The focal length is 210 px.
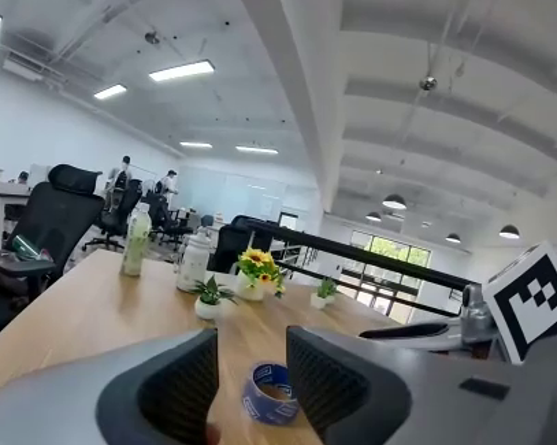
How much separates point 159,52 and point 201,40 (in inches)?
37.79

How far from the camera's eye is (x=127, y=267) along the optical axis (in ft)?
1.608

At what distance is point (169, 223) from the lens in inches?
151.22

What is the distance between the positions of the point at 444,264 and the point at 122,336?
24.551ft

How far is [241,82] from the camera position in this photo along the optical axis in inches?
139.21

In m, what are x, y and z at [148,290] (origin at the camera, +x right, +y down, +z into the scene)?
(-0.340, 0.181, 0.463)

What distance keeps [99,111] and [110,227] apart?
3805mm

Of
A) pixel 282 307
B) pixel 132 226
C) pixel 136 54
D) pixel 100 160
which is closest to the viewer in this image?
pixel 132 226

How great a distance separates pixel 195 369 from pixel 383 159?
5648mm

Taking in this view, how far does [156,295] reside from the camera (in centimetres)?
45.9

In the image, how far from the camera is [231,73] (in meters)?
3.291

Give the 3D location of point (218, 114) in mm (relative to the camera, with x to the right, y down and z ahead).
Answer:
(-1468, -2765, 4763)

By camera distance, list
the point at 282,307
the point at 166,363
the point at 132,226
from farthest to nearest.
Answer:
the point at 282,307 → the point at 132,226 → the point at 166,363

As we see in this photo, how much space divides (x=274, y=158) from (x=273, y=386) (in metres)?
5.870

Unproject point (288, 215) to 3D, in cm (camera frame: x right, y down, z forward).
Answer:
(26.4, -18.7, 564.0)

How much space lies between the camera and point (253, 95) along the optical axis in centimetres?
386.3

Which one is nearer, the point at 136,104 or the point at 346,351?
the point at 346,351

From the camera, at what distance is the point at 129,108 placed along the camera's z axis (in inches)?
167.80

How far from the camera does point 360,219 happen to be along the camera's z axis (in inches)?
234.20

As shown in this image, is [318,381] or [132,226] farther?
[132,226]

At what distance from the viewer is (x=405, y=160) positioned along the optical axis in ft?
14.922

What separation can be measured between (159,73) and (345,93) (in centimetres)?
298.2

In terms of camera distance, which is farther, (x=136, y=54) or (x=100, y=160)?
(x=100, y=160)
